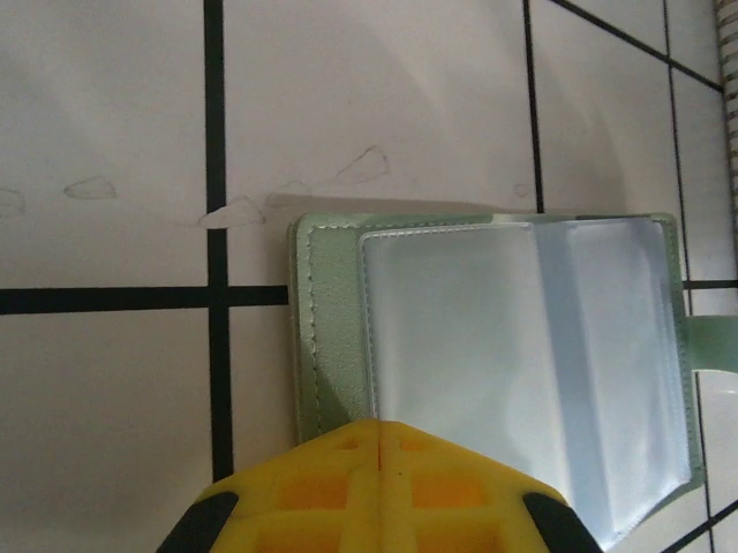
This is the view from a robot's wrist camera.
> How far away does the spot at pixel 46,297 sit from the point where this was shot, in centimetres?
7.2 cm
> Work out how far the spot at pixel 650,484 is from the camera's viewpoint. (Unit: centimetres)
14.5 cm
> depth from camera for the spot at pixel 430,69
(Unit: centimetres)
12.1 cm
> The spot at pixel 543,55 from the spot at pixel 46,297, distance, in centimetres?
15.4 cm
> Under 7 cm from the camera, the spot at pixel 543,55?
Nope
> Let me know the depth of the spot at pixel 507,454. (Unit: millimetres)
114 mm
